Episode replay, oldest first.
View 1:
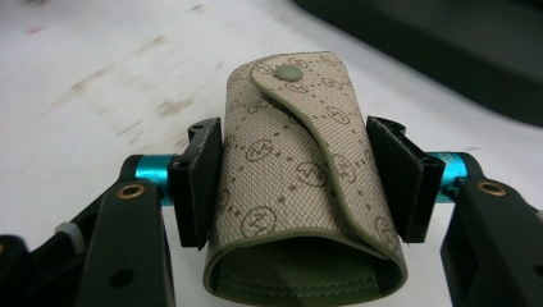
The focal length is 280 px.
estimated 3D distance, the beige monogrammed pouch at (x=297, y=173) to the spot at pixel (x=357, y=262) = 44 mm
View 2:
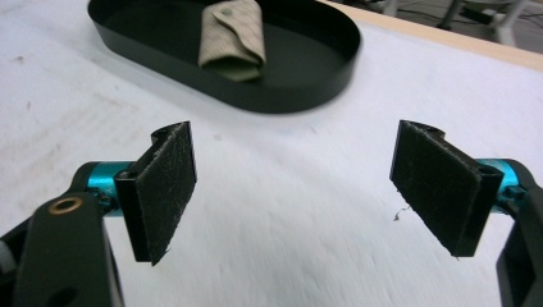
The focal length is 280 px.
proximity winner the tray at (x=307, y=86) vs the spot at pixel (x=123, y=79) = the tray at (x=307, y=86)
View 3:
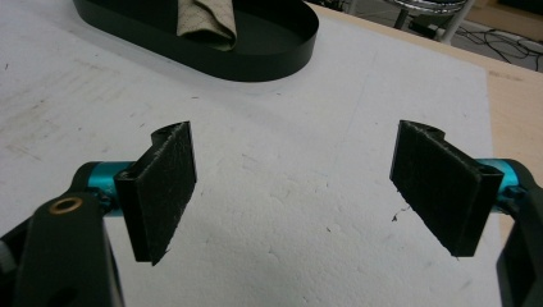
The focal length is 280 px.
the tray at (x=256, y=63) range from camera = 251 mm
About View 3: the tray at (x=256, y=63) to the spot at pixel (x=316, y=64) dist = 78 mm
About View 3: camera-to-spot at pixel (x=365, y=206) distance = 189 mm
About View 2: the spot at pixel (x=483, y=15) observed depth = 1588 mm
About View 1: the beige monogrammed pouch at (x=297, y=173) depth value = 82 mm
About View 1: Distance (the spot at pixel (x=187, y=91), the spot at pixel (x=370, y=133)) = 130 mm
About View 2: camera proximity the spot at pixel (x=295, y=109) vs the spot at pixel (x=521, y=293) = the spot at pixel (x=521, y=293)
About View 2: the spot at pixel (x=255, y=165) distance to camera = 199 mm
